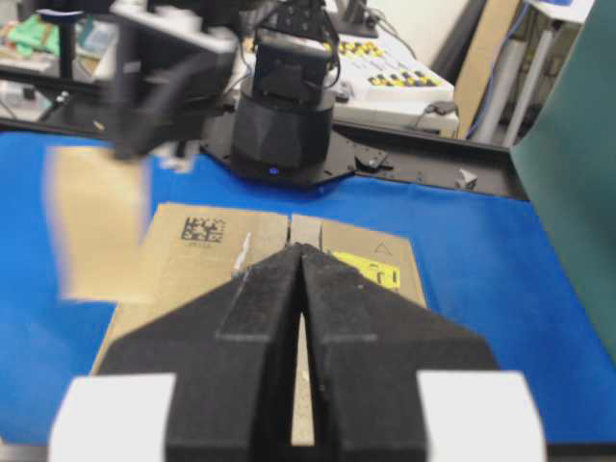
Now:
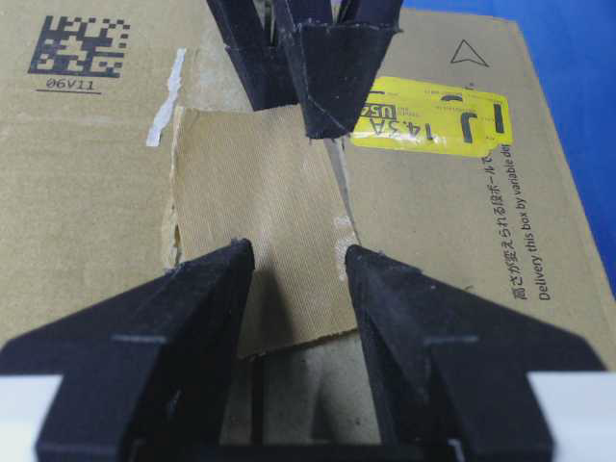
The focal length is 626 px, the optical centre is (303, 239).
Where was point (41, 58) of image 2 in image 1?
[186, 233]
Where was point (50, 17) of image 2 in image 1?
[189, 217]
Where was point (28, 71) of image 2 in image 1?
[180, 238]
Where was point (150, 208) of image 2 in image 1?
hidden
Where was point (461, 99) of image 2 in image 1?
[378, 266]
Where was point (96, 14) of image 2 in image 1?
[210, 217]
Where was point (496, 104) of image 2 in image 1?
[394, 271]
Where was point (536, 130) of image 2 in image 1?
[413, 282]
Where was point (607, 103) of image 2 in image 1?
[482, 302]
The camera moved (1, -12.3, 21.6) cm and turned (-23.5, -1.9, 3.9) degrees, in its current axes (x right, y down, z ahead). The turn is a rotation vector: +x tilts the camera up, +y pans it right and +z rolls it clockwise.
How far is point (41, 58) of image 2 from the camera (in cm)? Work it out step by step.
Match in image 1: (186, 233)
Lens distortion: small
Without the rotation = (186, 233) rotated by (23.5, 1.9, -3.9) degrees = (188, -31)
Disparity in x = 188 − 41 = 147 px
Pixels from centre = 188 − 303 = -115 px
Depth = (focal length × move right − pixels from centre × move ahead) ÷ disparity = (626 × 1 − (-115) × 21.6) ÷ 147 = (626 − (-2484)) ÷ 147 = 3110 ÷ 147 = 21.2 cm
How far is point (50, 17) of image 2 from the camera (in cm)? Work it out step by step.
Match in image 1: (189, 217)
Lens distortion: small
Without the rotation = (189, 217) rotated by (23.5, 1.9, -3.9) degrees = (189, -50)
Disparity in x = 189 − 50 = 139 px
Pixels from centre = 189 − 303 = -114 px
Depth = (focal length × move right − pixels from centre × move ahead) ÷ disparity = (626 × 1 − (-114) × 21.6) ÷ 139 = (626 − (-2462.4)) ÷ 139 = 3088.4 ÷ 139 = 22.2 cm
